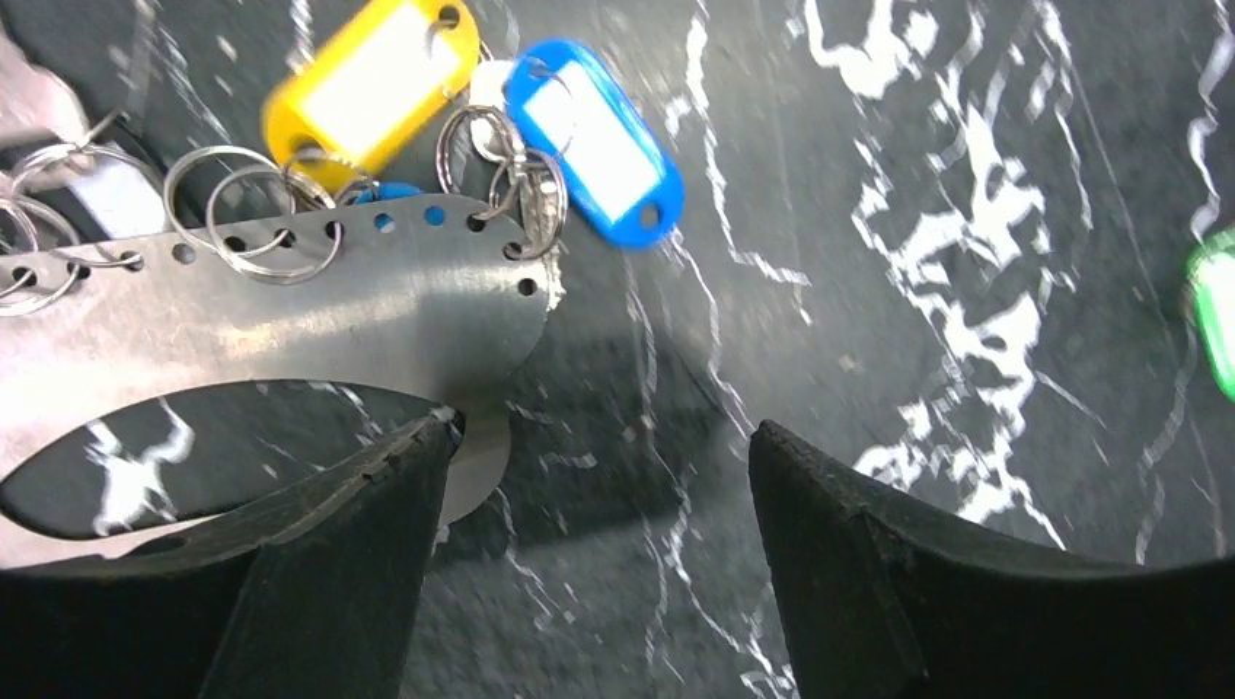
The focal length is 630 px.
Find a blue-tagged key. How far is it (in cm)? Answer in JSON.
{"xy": [597, 139], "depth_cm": 12.9}
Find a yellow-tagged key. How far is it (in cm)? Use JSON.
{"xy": [372, 74], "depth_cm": 12.4}
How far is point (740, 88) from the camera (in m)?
0.140
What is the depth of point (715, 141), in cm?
14.2
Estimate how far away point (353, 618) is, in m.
0.093
